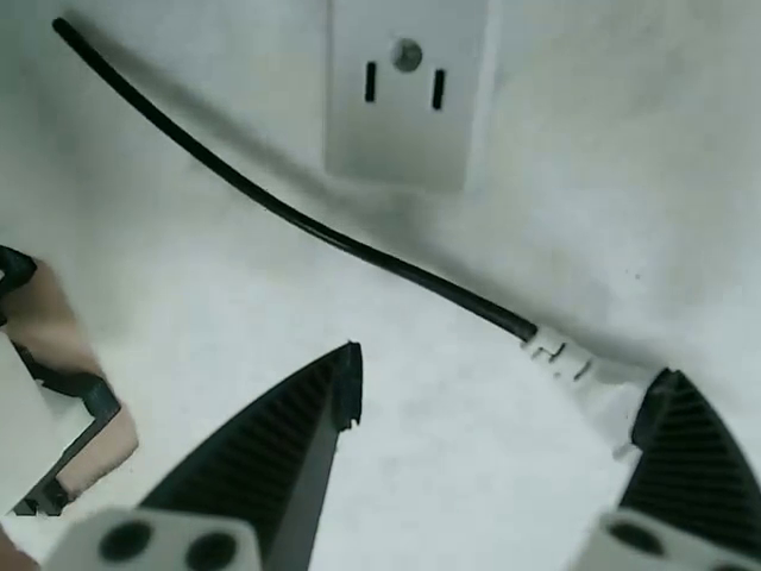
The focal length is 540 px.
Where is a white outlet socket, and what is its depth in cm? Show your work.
Location: (404, 89)
Endpoints: (324, 94), (493, 97)
Size in the image = √((493 − 324)² + (97 − 94)²) = 169 px
Physical size ≈ 3.6 cm
Distance from the camera = focal length × physical size / size in the image = 540 × 3.6 / 169 = 11.5 cm
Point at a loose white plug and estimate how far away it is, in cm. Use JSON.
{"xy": [568, 358], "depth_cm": 14.2}
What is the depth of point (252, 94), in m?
0.12
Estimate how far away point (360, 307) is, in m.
0.14
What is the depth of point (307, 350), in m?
0.15
